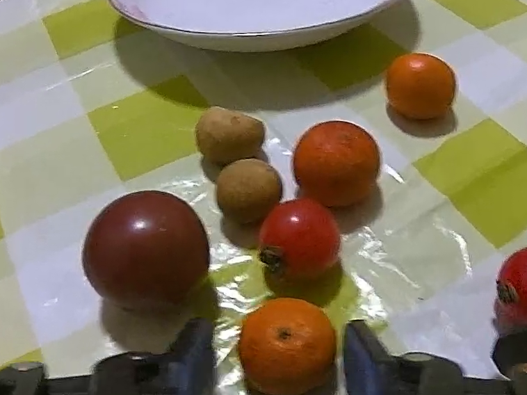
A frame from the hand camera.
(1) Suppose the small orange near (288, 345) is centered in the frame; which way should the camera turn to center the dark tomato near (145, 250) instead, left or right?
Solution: Left
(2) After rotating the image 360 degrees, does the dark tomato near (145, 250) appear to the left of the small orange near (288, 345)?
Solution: Yes
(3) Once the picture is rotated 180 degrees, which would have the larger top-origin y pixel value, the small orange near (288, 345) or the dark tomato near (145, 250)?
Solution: The dark tomato
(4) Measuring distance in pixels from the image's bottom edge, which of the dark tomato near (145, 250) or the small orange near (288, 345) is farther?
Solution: The dark tomato
